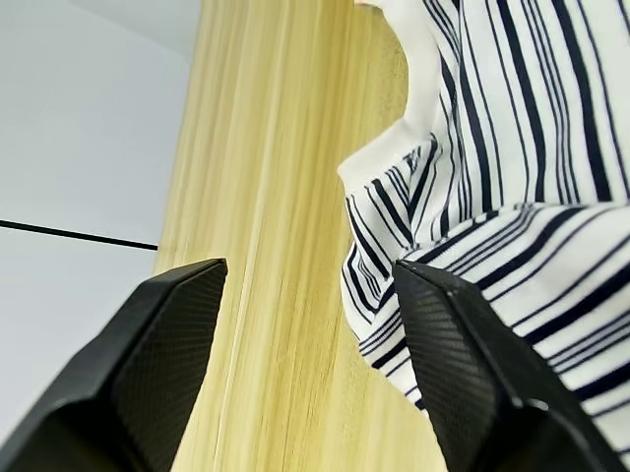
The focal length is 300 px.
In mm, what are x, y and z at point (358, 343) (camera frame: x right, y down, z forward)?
(23, 52, 167)

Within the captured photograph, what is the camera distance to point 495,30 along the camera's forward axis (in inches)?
4.98

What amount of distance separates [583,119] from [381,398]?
5.51 inches

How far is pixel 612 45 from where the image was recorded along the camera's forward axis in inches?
3.66

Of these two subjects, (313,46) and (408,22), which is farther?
(313,46)

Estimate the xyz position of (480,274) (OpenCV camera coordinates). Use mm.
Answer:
(63, 9, 116)

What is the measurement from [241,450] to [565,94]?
1.019 feet

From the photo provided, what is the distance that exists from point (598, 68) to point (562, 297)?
7.6cm

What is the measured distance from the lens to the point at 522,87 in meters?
0.116

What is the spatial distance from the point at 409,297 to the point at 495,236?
5.3 centimetres

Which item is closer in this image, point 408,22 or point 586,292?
point 586,292

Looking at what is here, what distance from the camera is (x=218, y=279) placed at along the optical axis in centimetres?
9.5

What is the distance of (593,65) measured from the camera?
97 mm

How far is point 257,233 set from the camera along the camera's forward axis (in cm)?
29.9

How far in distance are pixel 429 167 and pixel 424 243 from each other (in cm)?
3.8

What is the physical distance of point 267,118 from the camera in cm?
32.6

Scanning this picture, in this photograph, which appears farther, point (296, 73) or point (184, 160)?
point (184, 160)

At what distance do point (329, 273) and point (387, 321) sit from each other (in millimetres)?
57

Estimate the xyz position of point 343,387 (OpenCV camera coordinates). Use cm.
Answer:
(1.4, 7.8, 17.1)

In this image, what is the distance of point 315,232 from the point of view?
21.9 cm

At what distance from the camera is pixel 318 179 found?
0.227 m

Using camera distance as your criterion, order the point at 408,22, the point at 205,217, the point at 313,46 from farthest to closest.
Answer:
the point at 205,217 → the point at 313,46 → the point at 408,22

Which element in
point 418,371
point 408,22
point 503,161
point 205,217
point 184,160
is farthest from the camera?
point 184,160
